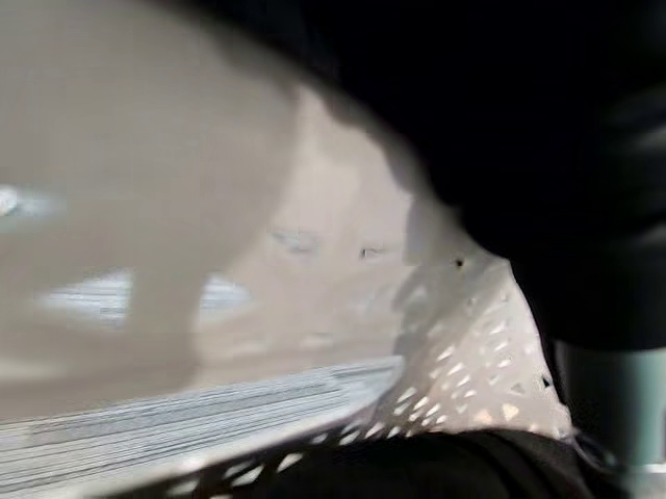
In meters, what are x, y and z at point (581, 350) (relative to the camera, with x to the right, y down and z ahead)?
(0.054, 0.018, 0.073)

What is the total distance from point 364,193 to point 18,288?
6.9cm

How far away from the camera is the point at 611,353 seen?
0.224ft

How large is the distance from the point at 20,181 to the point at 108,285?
22mm

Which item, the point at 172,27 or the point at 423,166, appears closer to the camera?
the point at 172,27

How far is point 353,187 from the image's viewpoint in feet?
0.244

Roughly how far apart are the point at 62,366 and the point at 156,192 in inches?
1.66

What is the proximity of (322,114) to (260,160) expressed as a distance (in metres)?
0.015

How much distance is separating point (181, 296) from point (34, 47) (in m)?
0.049

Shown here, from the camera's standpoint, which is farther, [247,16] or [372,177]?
[372,177]

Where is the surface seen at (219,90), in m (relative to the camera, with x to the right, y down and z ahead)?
(-0.021, -0.031, 0.057)

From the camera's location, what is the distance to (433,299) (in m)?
0.121

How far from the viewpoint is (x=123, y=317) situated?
0.226ft

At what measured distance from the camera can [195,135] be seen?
6.1cm

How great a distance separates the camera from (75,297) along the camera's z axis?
63 millimetres

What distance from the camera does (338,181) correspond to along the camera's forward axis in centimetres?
7.2

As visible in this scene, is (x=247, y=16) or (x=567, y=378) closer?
(x=247, y=16)

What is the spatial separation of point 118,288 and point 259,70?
5.0cm

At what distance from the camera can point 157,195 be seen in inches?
2.49

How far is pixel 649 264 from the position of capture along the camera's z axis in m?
0.061

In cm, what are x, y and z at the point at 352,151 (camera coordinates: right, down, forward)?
(0.3, -2.5, 7.0)
